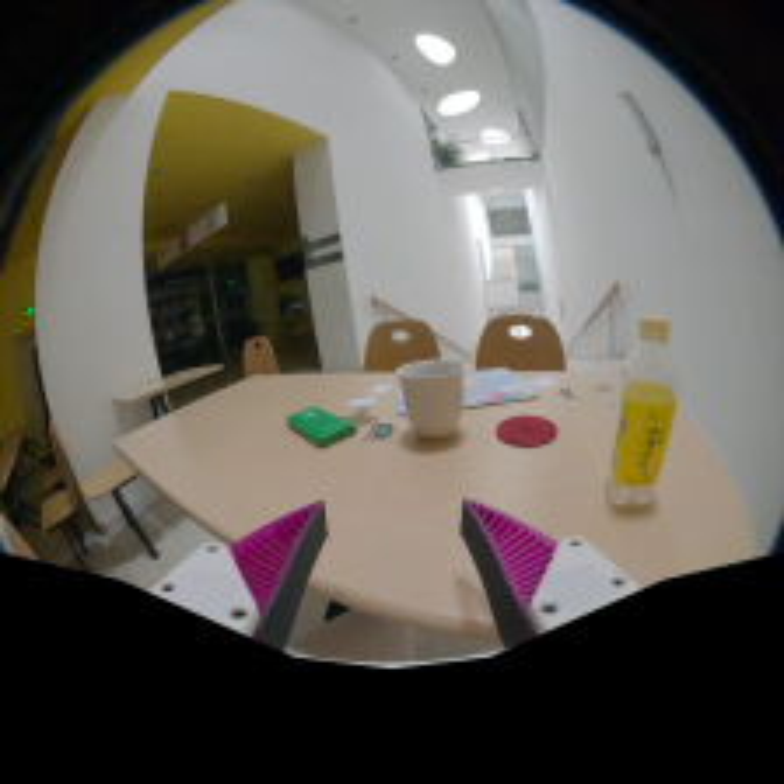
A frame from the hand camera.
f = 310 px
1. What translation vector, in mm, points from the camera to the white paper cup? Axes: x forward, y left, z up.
(368, -52, 5)
